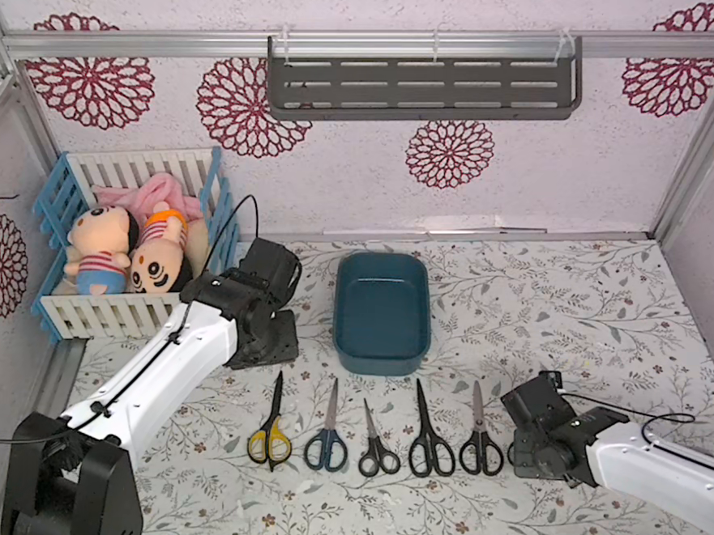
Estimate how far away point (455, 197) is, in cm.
123.8
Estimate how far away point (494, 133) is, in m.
1.132
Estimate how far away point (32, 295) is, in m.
1.037
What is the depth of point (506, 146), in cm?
115.4
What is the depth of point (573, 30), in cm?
95.0
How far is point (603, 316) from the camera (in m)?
1.124
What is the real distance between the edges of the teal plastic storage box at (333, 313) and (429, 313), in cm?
17.6
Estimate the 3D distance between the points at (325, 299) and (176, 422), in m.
0.343
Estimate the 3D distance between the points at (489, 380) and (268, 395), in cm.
37.5
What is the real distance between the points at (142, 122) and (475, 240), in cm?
68.4
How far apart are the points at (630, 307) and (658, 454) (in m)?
0.623
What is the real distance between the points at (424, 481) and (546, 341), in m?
0.356
